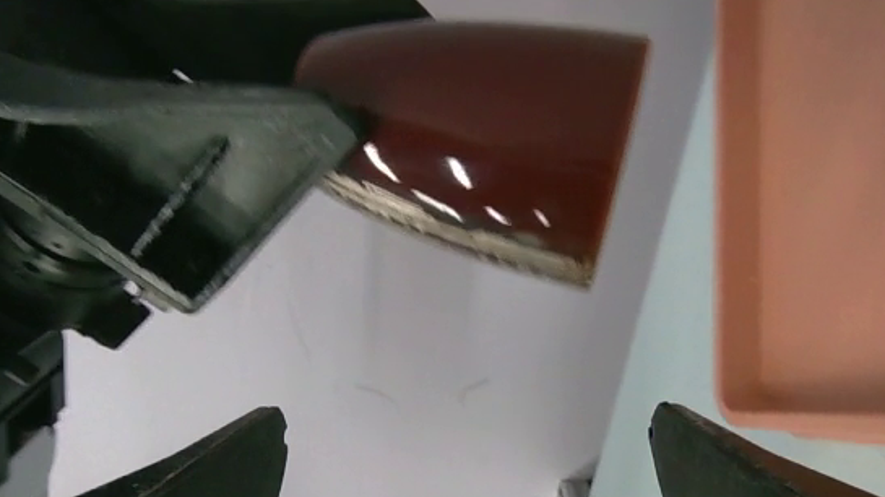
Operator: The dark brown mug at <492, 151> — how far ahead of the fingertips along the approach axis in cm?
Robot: 4.5
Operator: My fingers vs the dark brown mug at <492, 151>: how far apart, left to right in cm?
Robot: right: 0.6
